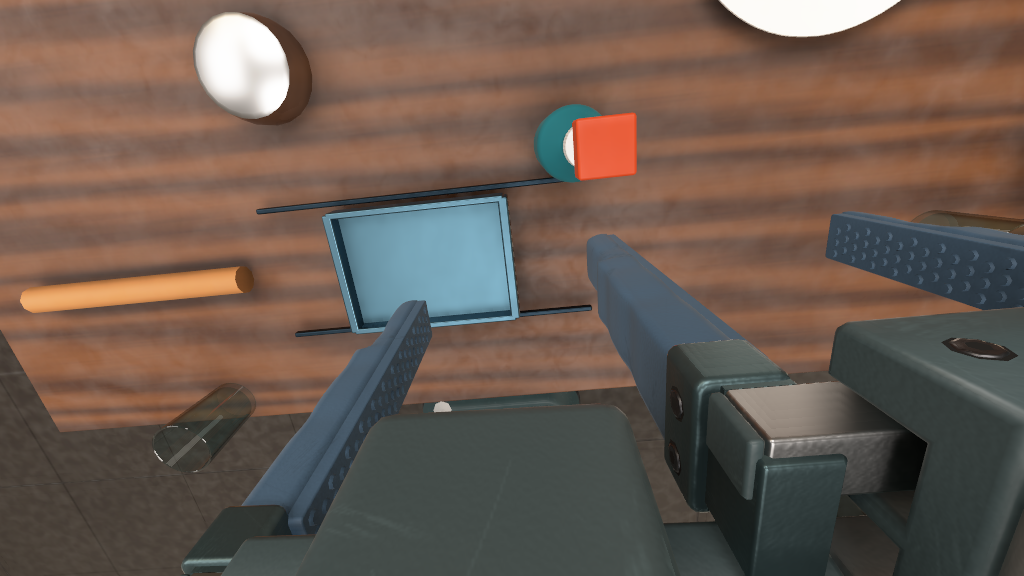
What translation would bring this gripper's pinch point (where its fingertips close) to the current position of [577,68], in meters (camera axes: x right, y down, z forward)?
(0.060, -0.230, 0.245)

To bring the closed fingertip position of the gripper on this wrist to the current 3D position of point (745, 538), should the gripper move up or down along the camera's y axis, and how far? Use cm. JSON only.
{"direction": "down", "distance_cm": 1.9}

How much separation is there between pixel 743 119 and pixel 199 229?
0.614 m

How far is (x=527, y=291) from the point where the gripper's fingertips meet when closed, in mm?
328

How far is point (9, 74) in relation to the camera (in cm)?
42.4

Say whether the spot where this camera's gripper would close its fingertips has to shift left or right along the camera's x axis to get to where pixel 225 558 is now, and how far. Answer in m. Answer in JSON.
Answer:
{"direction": "left", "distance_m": 0.052}

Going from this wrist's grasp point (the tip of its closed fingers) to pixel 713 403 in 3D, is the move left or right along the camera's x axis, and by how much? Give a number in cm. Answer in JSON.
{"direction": "right", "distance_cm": 1.9}

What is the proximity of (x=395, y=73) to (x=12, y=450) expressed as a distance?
7.582ft

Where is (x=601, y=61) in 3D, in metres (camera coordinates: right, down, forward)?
(0.089, -0.226, 0.411)

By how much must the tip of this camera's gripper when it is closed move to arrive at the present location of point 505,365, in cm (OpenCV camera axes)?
(-1.4, 9.1, 36.2)

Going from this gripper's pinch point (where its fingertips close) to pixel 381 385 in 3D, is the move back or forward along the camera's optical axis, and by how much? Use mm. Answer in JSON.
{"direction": "back", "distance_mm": 52}

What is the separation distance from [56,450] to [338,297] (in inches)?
77.85

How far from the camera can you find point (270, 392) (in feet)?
1.807

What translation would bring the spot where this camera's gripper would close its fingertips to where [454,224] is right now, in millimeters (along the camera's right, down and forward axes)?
(-67, -77, 269)

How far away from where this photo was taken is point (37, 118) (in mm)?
438

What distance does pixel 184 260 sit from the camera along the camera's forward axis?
49.0cm

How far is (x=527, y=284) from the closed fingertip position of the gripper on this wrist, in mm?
325

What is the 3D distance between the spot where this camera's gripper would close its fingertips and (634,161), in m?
0.112

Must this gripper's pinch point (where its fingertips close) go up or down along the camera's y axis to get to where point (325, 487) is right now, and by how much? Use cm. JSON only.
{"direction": "down", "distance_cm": 3.2}

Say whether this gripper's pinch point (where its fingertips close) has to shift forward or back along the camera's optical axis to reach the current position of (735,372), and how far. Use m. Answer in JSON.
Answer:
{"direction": "back", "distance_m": 0.115}
